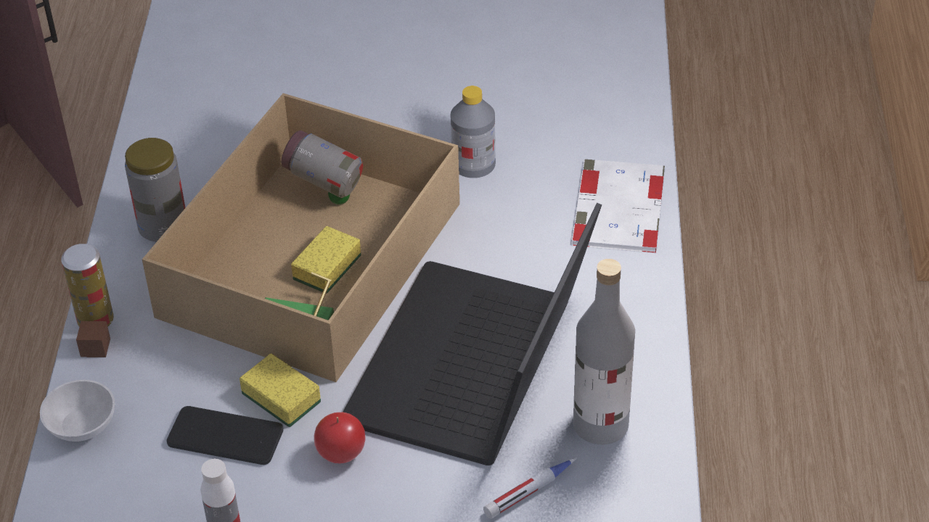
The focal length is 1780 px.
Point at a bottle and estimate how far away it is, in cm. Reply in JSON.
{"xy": [604, 362], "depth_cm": 227.6}
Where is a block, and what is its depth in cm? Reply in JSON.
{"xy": [93, 338], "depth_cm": 250.0}
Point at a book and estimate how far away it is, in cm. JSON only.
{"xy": [621, 206], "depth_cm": 270.6}
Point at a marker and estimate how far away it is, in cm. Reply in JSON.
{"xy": [525, 489], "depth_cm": 232.0}
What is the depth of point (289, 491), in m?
2.347
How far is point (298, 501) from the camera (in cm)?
233.5
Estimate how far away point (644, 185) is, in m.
2.739
